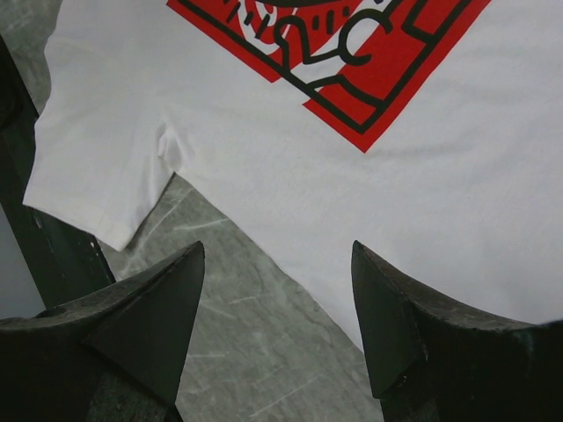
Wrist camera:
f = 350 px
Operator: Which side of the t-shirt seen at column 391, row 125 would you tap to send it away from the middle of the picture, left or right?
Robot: left
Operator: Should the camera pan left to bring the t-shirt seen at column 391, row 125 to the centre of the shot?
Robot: no
